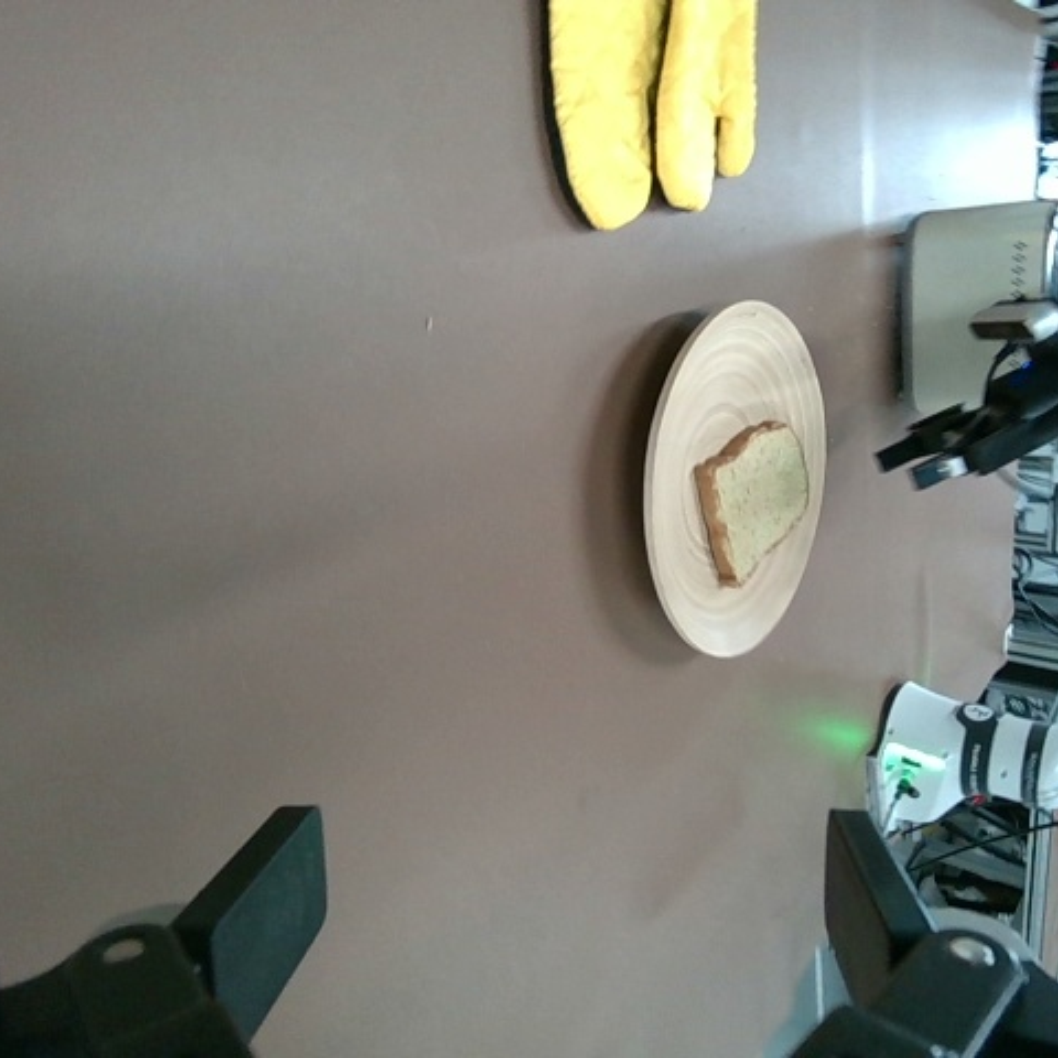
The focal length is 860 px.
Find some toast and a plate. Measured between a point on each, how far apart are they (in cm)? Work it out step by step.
Toast: at (754, 494), depth ≈ 74.8 cm
Plate: at (743, 596), depth ≈ 76.7 cm
Gap in the image plane ≈ 9.0 cm
Depth gap = 76.7 − 74.8 = 1.9 cm
Distance = √(gap in the image plane² + depth gap²) = √(9.0² + 1.9²) = 9.2 cm
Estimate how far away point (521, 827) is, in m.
0.61
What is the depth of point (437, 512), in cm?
51.1
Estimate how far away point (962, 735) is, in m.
1.15
